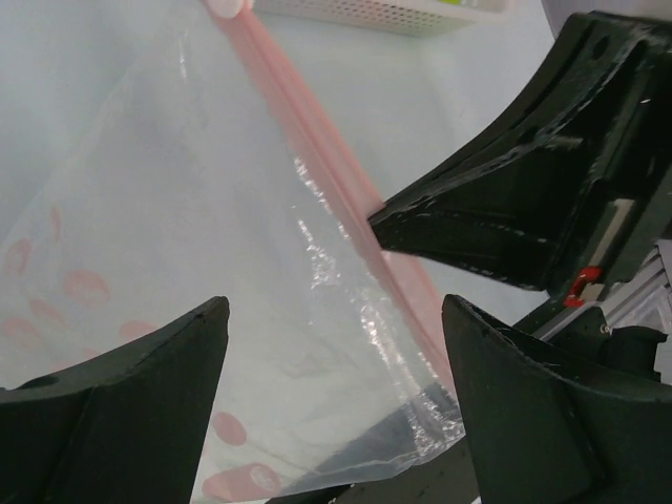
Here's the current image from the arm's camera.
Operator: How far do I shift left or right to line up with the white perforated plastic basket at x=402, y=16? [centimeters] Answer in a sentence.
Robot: Relative to the jaws, the side-to-side position of the white perforated plastic basket at x=402, y=16 is 8 cm to the right.
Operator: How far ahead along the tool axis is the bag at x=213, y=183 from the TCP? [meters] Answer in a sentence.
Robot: The forward offset of the bag at x=213, y=183 from the gripper's fingertips along the gripper's axis is 0.23 m.
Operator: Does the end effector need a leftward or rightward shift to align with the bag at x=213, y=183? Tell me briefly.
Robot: Measured against the claw, the bag at x=213, y=183 lies left.
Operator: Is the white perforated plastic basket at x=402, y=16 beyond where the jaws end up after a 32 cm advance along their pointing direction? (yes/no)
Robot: yes
